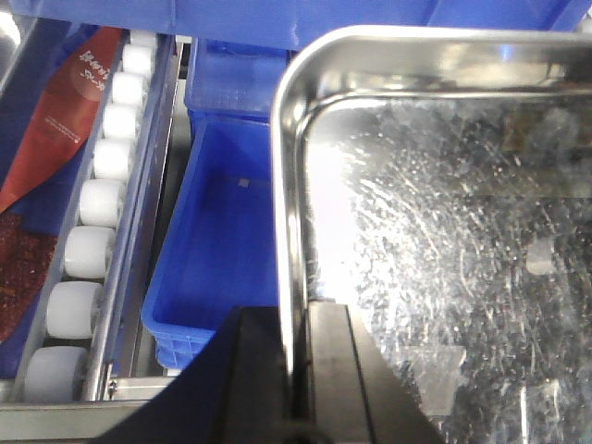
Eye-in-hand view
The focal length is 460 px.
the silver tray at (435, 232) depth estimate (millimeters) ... 153
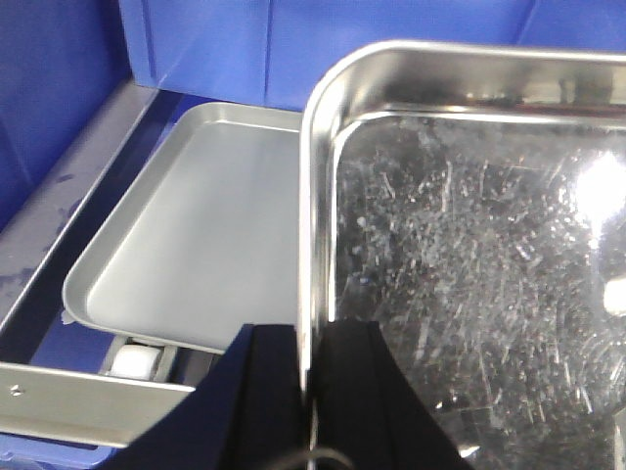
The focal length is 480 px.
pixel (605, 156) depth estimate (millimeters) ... 175
